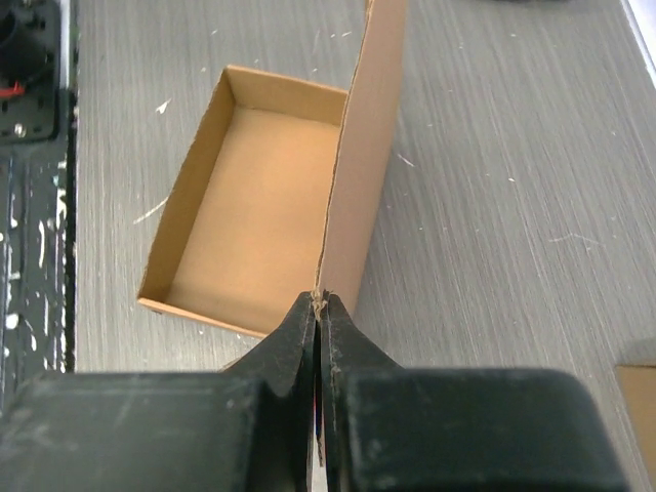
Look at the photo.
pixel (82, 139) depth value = 46.1cm
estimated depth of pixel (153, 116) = 47.0cm
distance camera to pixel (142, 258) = 42.8cm
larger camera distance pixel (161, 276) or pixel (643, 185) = Pixel (643, 185)
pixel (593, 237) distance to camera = 44.4cm
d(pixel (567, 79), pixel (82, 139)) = 58.9cm
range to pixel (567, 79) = 49.4cm
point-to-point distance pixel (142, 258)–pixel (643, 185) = 57.0cm
